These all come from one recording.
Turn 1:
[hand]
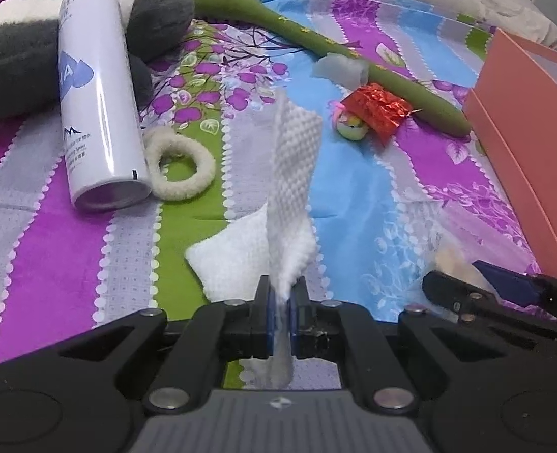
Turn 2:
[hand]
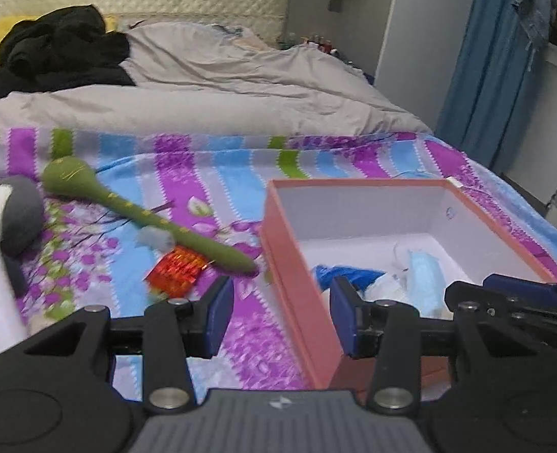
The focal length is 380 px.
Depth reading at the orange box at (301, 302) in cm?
~42.5 cm.
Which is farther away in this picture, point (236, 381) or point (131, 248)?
Point (131, 248).
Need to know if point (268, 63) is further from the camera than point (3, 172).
Yes.
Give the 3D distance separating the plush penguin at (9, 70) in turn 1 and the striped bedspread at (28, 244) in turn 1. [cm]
~15.2 cm.
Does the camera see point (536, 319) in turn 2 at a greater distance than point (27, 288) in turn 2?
No.
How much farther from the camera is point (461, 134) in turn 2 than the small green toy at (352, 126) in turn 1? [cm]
207.3 cm.
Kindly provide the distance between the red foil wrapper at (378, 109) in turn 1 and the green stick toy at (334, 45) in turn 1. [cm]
~13.8 cm.
